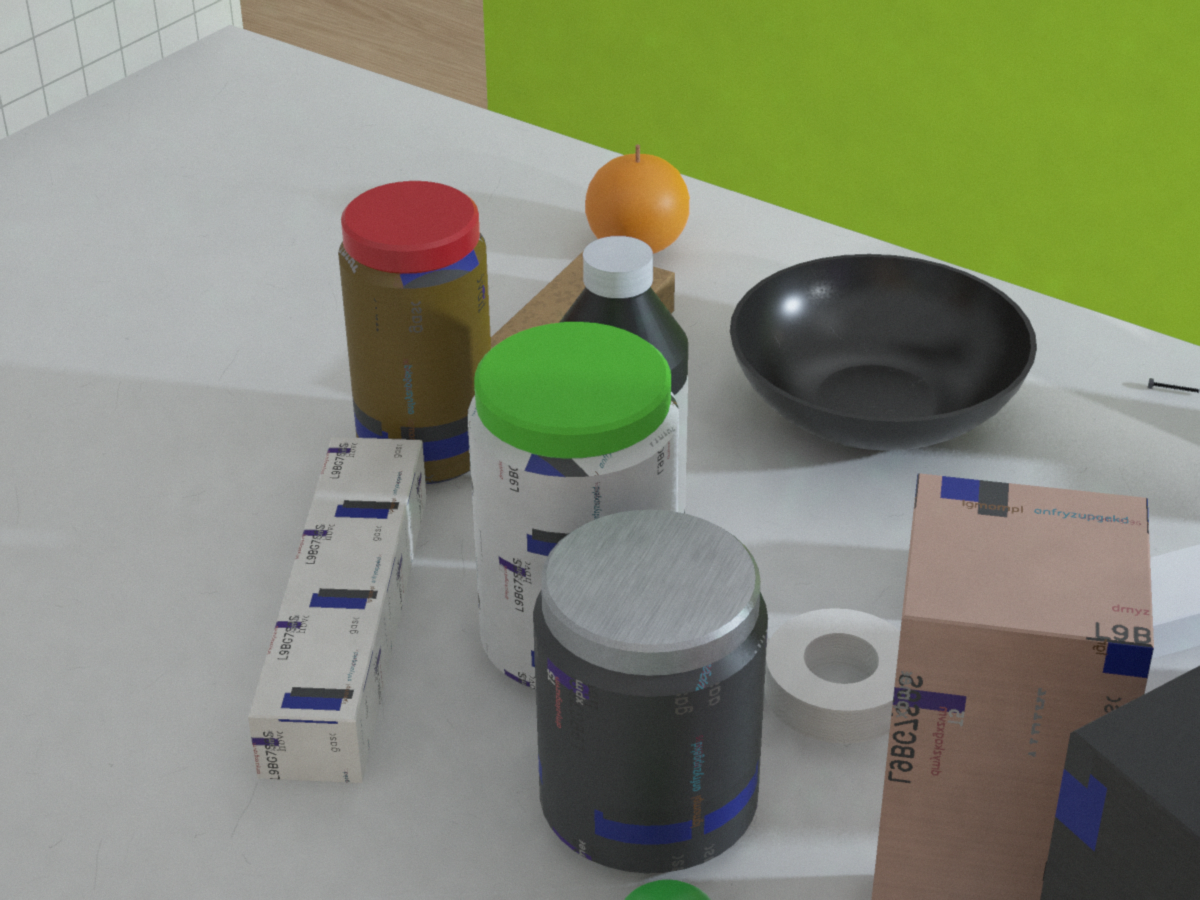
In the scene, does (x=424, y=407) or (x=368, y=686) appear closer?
(x=368, y=686)

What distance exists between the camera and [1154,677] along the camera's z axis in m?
0.88

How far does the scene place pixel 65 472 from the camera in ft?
3.28

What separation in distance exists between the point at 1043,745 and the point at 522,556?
10.25 inches

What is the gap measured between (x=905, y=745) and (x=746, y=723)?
123 mm

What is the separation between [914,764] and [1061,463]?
0.39 metres

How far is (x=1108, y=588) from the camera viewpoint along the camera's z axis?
621 millimetres

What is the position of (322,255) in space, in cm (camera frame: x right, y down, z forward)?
(-16.0, -11.2, 116.5)

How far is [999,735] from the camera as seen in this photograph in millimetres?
633

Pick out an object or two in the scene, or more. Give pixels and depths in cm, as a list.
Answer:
- bolt (1170, 386): 104.6 cm
- jar (415, 317): 92.5 cm

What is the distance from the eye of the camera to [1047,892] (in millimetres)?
607

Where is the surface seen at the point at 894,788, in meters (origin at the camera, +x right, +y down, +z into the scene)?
(0.096, 0.110, 0.655)

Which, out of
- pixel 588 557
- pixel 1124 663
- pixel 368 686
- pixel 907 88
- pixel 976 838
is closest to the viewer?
pixel 1124 663

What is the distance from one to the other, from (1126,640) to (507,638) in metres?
0.32

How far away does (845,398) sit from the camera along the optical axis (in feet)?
3.41

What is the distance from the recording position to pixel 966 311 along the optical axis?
1.06m

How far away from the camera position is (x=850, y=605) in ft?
3.00
